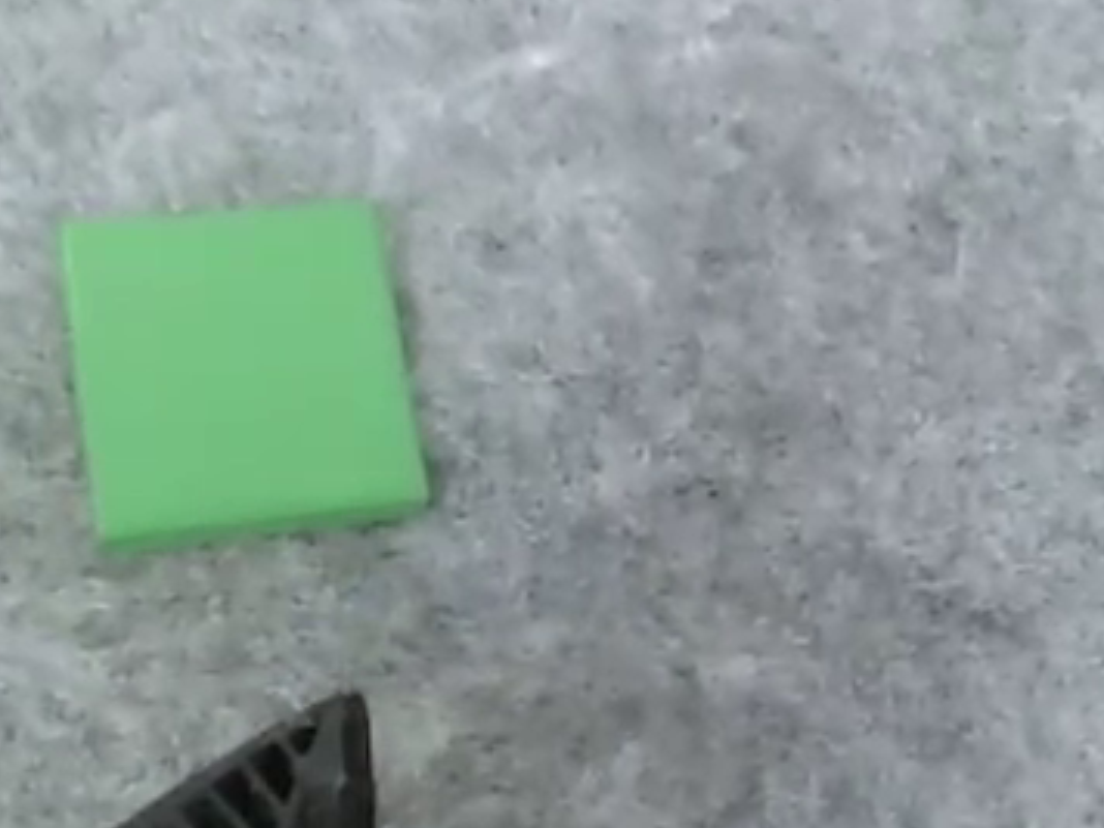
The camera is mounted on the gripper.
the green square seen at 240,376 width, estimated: 36 mm
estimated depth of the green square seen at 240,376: 153 mm
